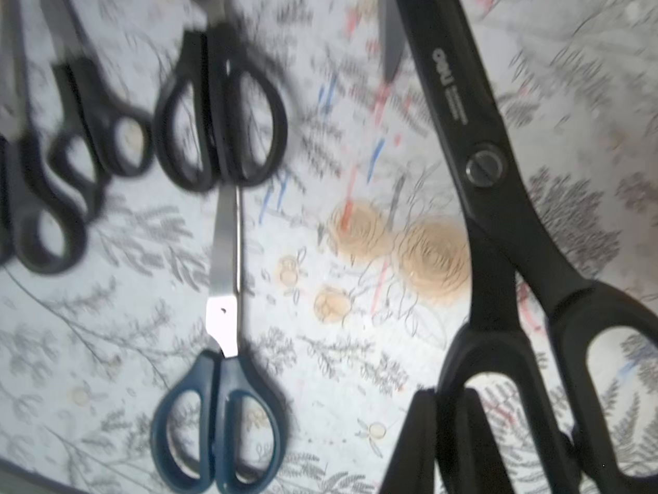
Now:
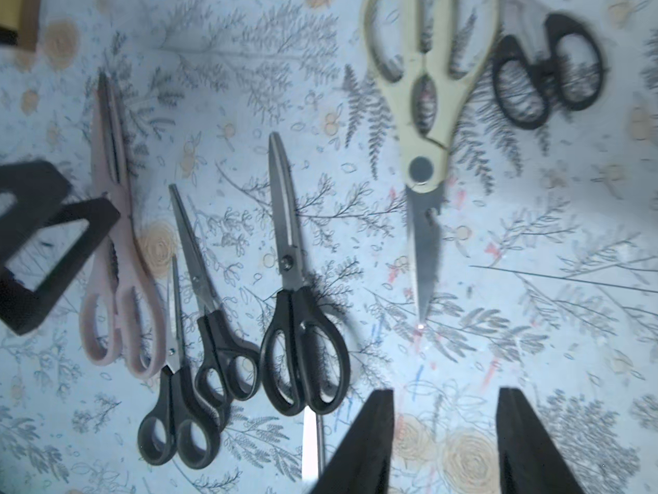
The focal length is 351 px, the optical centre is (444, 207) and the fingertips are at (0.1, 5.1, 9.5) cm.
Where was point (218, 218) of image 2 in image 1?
out of view
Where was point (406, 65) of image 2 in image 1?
out of view
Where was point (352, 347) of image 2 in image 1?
[292, 114]
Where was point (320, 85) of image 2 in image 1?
out of view
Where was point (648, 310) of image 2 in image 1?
[649, 79]
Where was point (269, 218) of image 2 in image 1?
out of view
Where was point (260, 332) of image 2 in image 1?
[154, 92]
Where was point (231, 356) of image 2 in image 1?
[109, 117]
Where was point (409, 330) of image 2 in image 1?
[369, 95]
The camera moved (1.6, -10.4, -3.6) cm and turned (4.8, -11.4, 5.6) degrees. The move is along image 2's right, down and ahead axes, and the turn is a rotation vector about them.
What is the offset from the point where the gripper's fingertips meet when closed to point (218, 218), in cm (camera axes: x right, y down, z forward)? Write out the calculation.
In image 1: out of view, so can't triangulate
Estimated depth ≈ 24.7 cm
Right of the camera = (x − centre x) × depth / focal length = (218 − 444) × 24.7 / 351 = -15.9 cm
Down from the camera = (y − centre y) × depth / focal length = (218 − 207) × 24.7 / 351 = 0.8 cm
Offset = (right, down, depth) − fingertips = (-15.9, 0.8, 24.7) − (0.1, 5.1, 9.5) = (-16.0, -4.3, 15.2) cm
Would the fingertips close on that exact spot? no
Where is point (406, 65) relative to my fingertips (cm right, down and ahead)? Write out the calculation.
In image 1: out of view, so can't triangulate
Estimated depth ≈ 20.4 cm
Right of the camera ≈ -2.2 cm
Down from the camera ≈ -7.7 cm
Offset = (right, down, depth) − fingertips = (-2.2, -7.7, 20.4) − (0.1, 5.1, 9.5) = (-2.3, -12.8, 10.9) cm
Would the fingertips close on that exact spot? no
